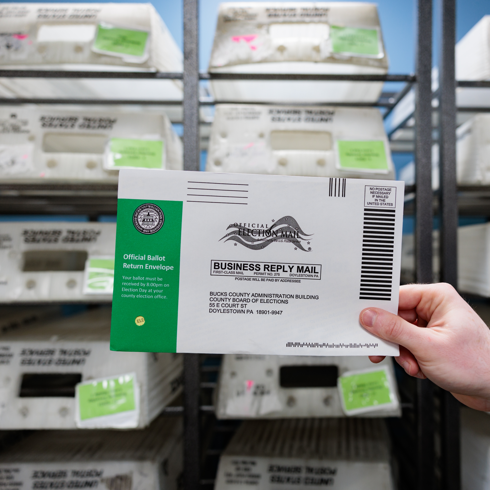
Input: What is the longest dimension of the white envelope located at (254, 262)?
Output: It comes to about 22.1 cm.
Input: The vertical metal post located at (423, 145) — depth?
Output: Roughly 57.1 cm.
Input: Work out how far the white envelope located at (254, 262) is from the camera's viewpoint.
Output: 32.5 cm from the camera.
